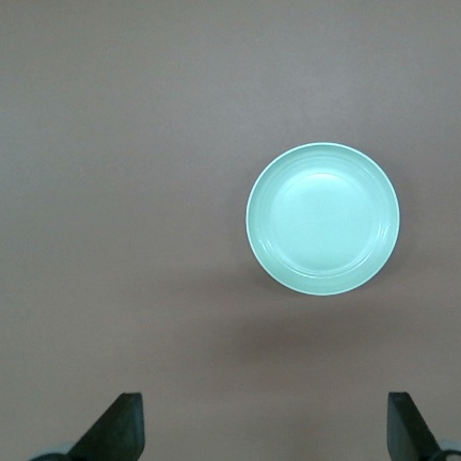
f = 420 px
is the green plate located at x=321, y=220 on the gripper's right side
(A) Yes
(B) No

A

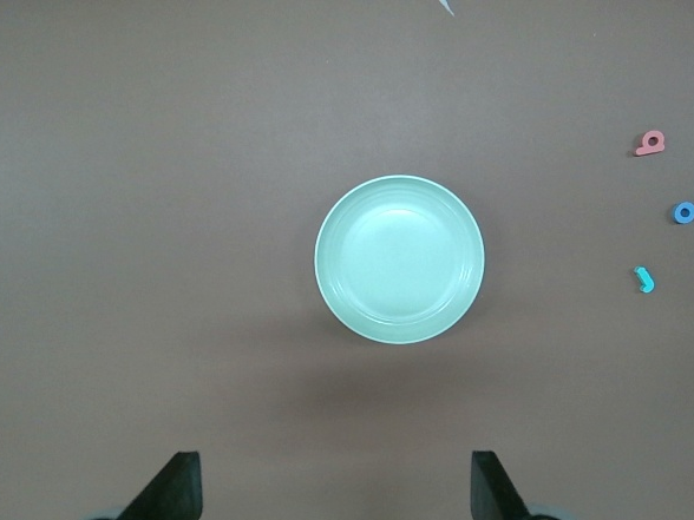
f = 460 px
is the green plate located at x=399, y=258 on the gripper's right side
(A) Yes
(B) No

A

